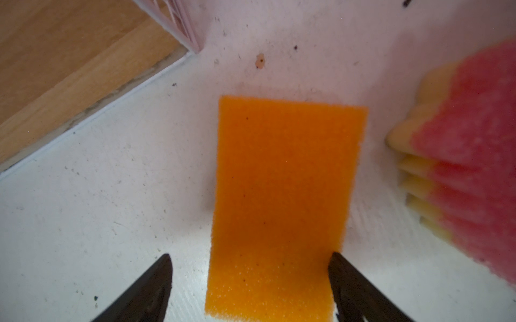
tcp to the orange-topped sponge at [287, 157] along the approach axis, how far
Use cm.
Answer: 2.2 cm from the fingertips.
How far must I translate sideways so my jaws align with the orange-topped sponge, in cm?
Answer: From here, 1.9 cm right.
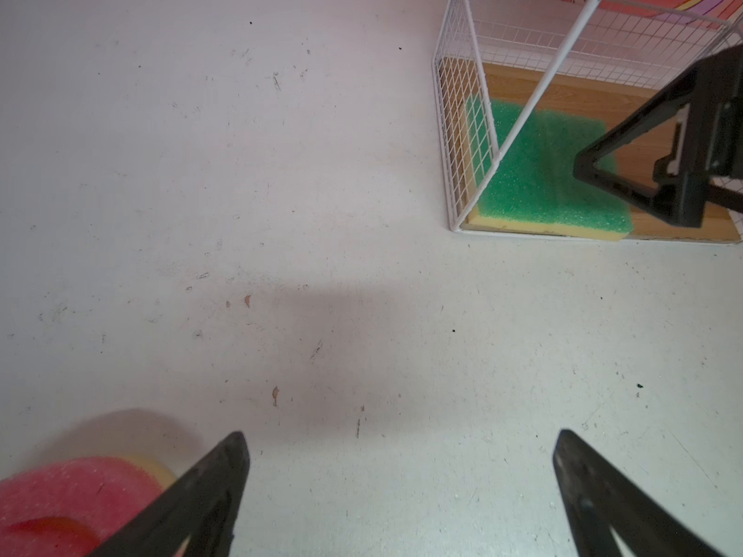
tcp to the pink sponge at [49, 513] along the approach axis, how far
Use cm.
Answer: 1.4 cm from the fingertips.
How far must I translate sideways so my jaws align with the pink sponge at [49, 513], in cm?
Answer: From here, 15.1 cm left.
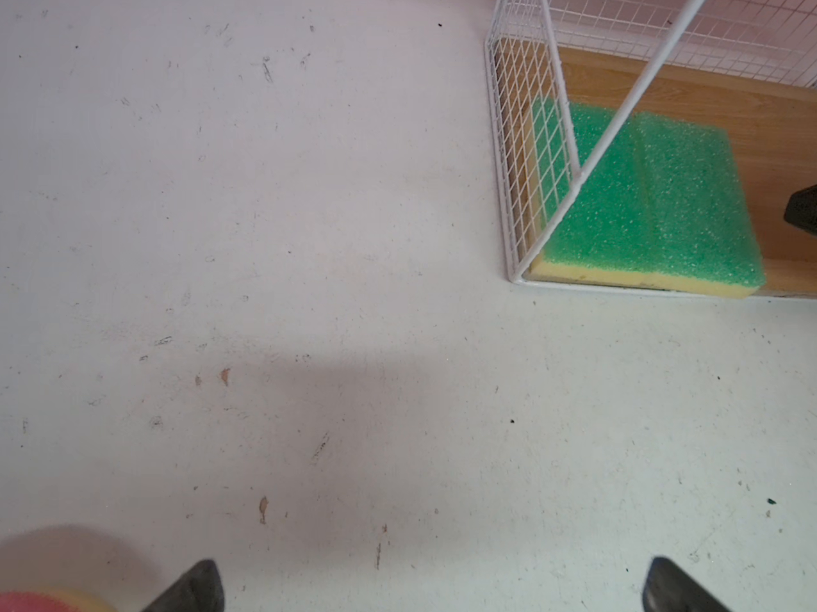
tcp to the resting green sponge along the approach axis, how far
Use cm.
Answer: 19.6 cm from the fingertips.
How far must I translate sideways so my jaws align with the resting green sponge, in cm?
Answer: From here, 13.5 cm right.
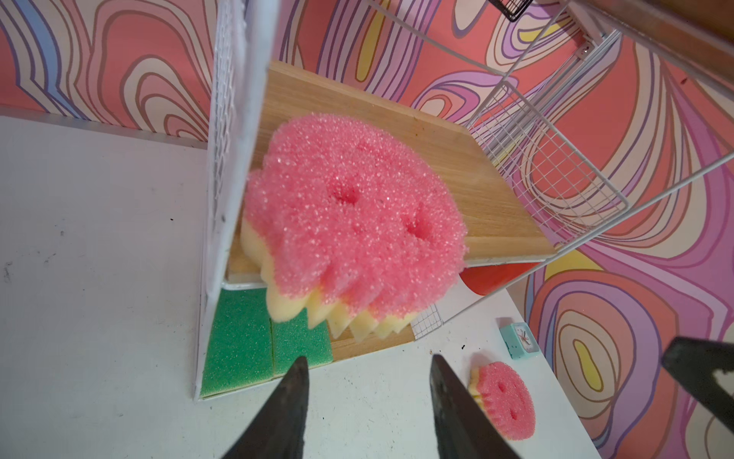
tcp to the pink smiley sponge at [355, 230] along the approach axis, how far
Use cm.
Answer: 2.3 cm from the fingertips.
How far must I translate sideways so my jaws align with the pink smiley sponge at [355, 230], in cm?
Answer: From here, 0.5 cm left.
